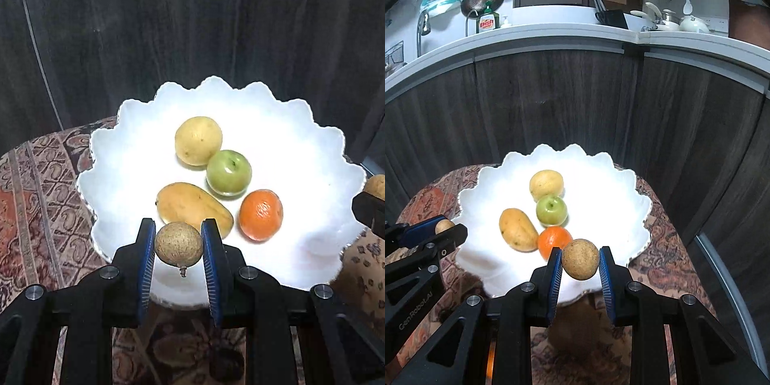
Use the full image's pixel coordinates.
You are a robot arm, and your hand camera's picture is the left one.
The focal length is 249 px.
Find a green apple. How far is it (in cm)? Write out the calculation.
Pixel: (229, 173)
Opposite edges: (229, 149), (229, 197)
Size in the image = 197 - 149 = 48 px
Real size ≈ 4.9 cm
Depth = focal length · real size / size in the image = 249 · 4.9 / 48 = 25.4 cm
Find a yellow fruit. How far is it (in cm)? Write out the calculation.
Pixel: (198, 141)
Opposite edges: (180, 161), (214, 120)
Size in the image = √((214 - 180)² + (161 - 120)²) = 53 px
Real size ≈ 6.0 cm
Depth = focal length · real size / size in the image = 249 · 6.0 / 53 = 28.2 cm
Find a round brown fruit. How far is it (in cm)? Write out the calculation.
Pixel: (179, 245)
Opposite edges: (159, 230), (199, 260)
Size in the image = √((199 - 159)² + (260 - 230)²) = 50 px
Real size ≈ 2.3 cm
Depth = focal length · real size / size in the image = 249 · 2.3 / 50 = 11.5 cm
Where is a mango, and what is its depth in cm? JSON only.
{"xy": [193, 205], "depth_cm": 22.0}
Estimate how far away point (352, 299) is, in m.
0.17
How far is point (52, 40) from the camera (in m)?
0.34
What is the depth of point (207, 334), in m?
0.17
